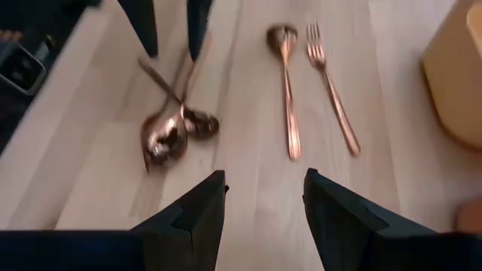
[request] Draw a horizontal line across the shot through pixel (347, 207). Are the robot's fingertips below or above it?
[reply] The robot's fingertips appear above pixel (347, 207) in the shot.
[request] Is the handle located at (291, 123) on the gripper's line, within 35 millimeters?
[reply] no
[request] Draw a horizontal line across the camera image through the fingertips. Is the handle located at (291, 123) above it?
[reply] Yes.
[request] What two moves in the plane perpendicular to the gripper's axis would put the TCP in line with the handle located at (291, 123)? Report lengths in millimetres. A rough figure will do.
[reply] To center the handle located at (291, 123) on the tool axis, the gripper moves 45 millimeters right and 27 millimeters down.
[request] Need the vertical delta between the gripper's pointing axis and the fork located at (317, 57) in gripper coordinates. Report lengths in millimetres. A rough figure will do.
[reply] From the hand camera's perspective, the fork is offset from the gripper centerline by 42 millimeters up.
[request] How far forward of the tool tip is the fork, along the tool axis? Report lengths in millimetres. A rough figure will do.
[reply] Depth-wise, along the approach, the fork lies in front of the fingers by 238 millimeters.
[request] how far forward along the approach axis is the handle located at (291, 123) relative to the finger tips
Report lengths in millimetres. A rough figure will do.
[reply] Depth-wise, along the approach, the handle located at (291, 123) lies in front of the fingers by 167 millimeters.
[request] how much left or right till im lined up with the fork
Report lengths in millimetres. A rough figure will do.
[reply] The left/right displacement of the fork relative to the tool tip is 87 millimeters right.
